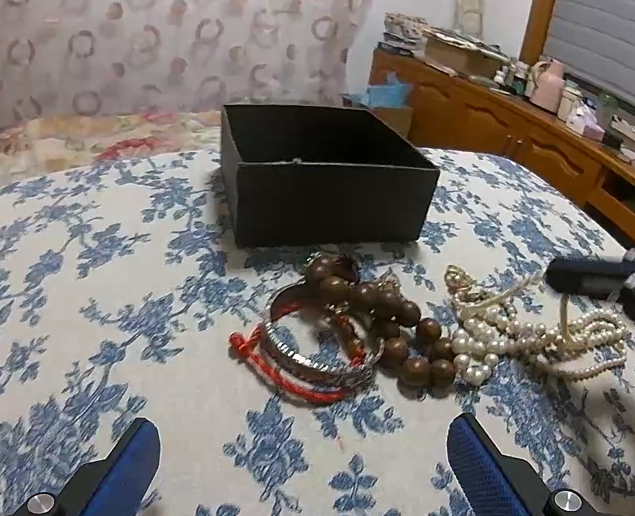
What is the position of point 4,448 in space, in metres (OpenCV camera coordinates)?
(-0.130, 0.073, 0.111)

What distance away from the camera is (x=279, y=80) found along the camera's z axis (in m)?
2.040

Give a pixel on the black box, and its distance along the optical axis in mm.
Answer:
[324,176], 222 mm

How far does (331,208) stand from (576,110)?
1.543 meters

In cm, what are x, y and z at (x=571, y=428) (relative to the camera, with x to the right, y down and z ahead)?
(13.5, 8.3, 16.2)

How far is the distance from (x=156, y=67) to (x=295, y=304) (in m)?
2.006

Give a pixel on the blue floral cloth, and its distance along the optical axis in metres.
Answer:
(47, 325), 0.168 metres

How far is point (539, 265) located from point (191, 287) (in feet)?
0.848

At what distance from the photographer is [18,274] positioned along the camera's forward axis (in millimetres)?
194

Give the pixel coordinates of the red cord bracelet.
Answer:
[317, 395]

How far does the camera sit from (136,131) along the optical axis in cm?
115.2

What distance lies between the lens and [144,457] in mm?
90

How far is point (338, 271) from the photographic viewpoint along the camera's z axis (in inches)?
7.72

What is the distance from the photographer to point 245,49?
73.90 inches

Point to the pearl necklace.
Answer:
[530,332]

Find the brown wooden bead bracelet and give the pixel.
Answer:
[395, 318]

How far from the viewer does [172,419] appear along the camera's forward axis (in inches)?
5.59

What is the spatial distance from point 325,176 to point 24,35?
6.798 feet

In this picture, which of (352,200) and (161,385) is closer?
(161,385)

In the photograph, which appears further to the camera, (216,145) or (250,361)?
(216,145)

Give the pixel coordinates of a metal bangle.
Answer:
(324, 351)

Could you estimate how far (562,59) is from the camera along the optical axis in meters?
1.518

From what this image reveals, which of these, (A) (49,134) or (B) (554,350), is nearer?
(B) (554,350)
